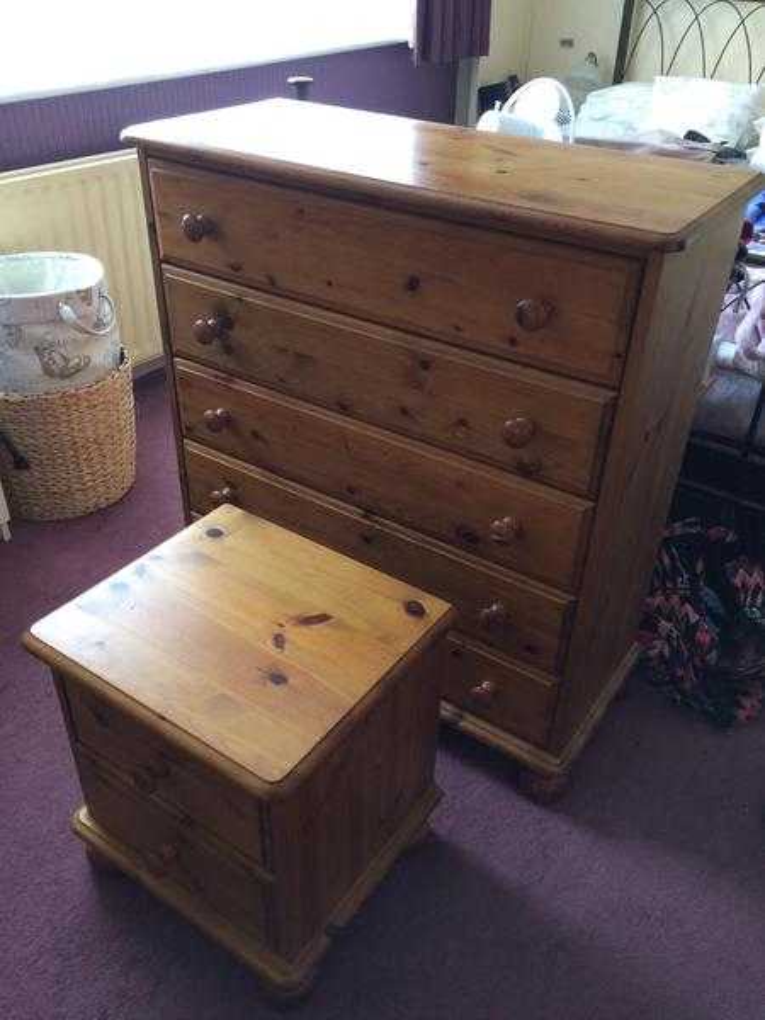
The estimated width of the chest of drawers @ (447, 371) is 0.92 m.
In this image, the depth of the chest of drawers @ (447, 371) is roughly 1.89 m.
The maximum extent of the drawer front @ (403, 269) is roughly 0.68 m.
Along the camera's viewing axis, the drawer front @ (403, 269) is 1.85 m out.
